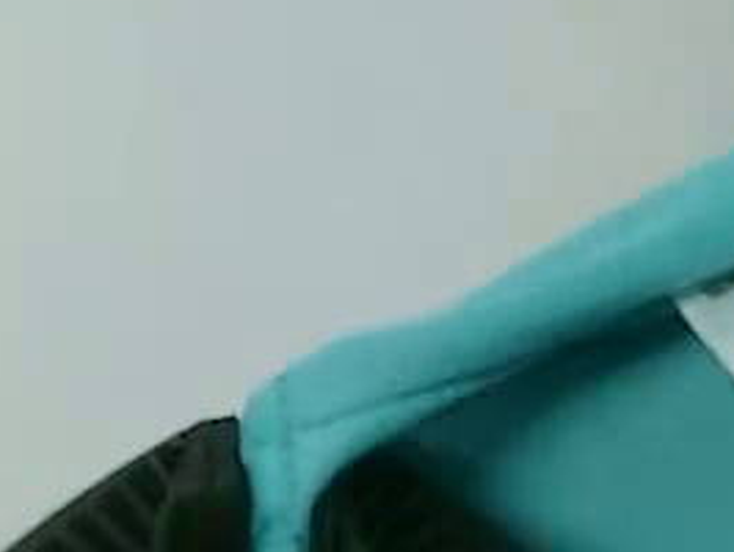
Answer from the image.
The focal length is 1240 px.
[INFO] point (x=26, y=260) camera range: 54.7 centimetres.
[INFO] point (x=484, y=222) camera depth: 58.7 centimetres.
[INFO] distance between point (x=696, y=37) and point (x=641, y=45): 2.7 centimetres.
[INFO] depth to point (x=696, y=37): 57.8 centimetres.
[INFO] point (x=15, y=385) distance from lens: 56.9 centimetres.
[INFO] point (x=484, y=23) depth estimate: 55.7 centimetres.
